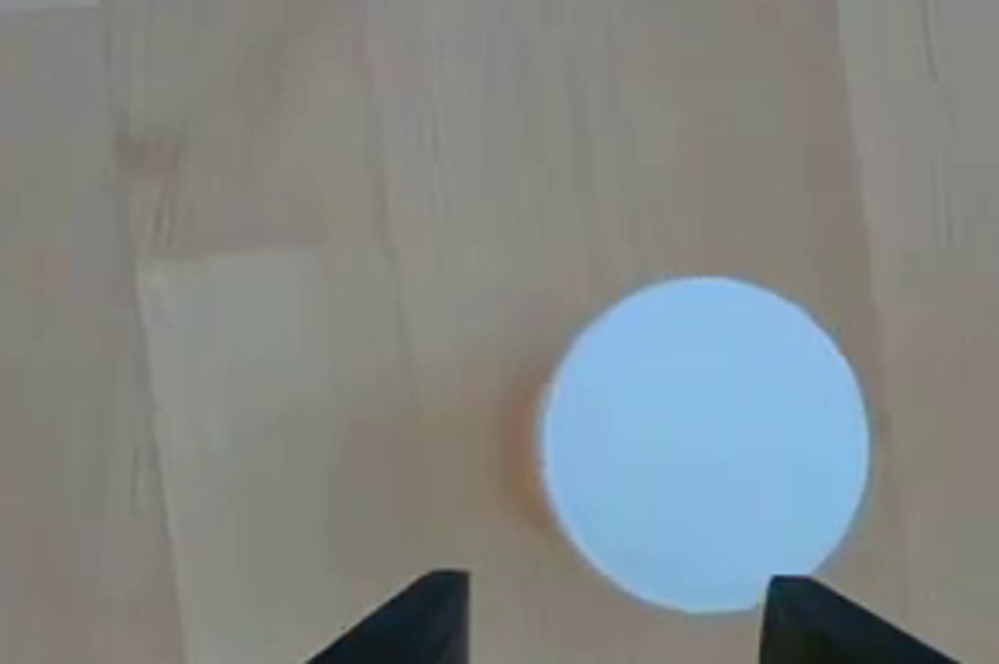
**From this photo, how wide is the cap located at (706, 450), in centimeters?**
Somewhere near 4.4 cm.

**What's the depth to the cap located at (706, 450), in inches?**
5.7 in, roughly.

